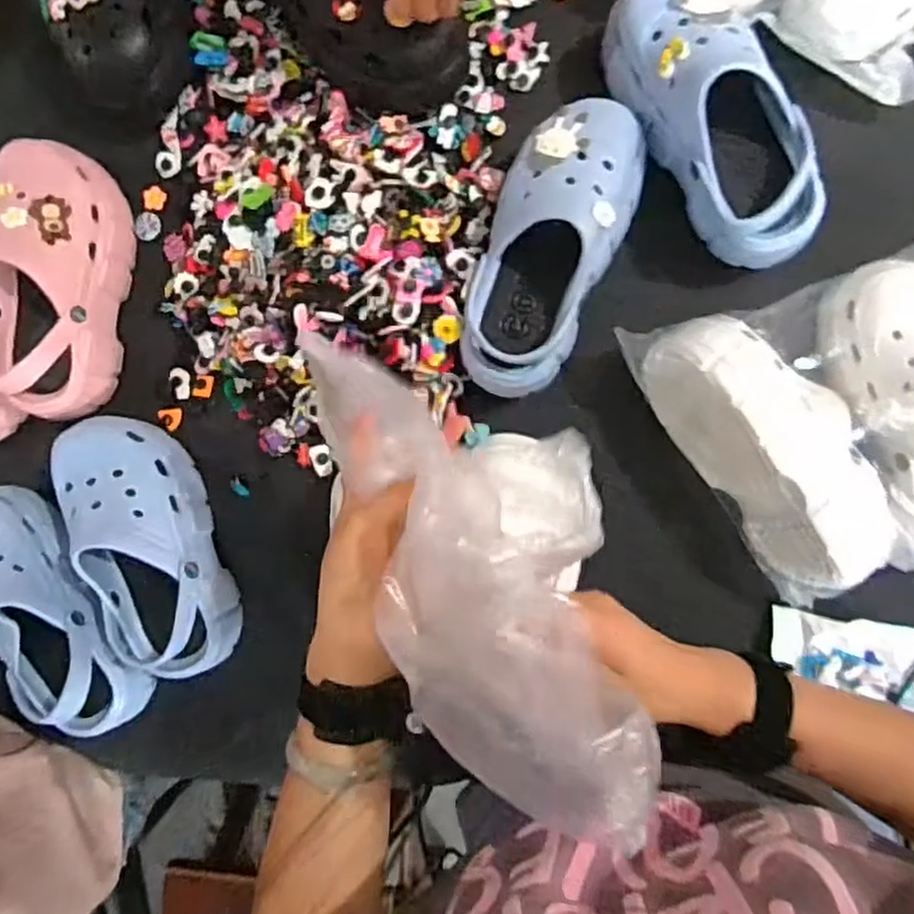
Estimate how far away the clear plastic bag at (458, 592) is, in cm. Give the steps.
Edges: (303, 332), (635, 852)
Actual span ≈ 32.7 cm
Span in pixels = √((635 - 303)² + (852 - 332)²) = 617 px
Focal length ≈ 690 px
Distance from the camera = focal length · actual span / span in pixels = 690 · 32.7 / 617 = 36.6 cm
